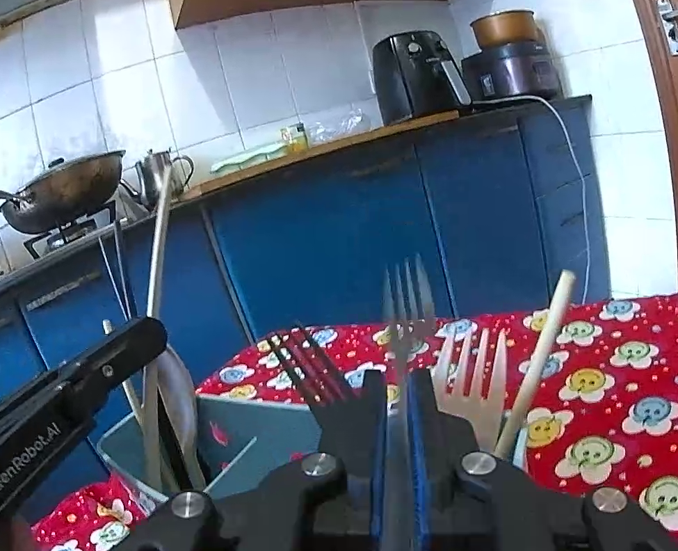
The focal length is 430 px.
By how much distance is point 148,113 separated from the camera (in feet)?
3.586

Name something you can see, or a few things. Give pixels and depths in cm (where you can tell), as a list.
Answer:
- metal fork (408, 318)
- cream plastic fork (475, 402): 13.1 cm
- holder (252, 437): 19.6 cm
- black fork (301, 368)
- pale chopstick (538, 360): 10.9 cm

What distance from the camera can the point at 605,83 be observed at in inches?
43.27

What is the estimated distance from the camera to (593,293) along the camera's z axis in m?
1.332

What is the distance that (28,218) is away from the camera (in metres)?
0.708

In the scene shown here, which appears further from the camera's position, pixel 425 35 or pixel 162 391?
pixel 425 35

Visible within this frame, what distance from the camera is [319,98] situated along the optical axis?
1.321m

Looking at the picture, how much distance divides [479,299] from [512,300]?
136 millimetres

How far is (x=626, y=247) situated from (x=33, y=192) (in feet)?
5.702

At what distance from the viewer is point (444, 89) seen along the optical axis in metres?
1.113

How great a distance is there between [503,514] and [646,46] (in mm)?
1442

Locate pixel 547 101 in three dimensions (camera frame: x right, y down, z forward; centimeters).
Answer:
(59.8, -51.4, 106.8)

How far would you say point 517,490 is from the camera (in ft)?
0.218

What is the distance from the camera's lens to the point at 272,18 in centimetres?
120.6

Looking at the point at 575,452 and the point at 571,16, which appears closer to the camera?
the point at 575,452

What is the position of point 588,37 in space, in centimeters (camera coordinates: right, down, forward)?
(79.8, -79.9, 107.1)

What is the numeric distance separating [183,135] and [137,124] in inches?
5.75

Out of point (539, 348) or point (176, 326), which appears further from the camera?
point (176, 326)
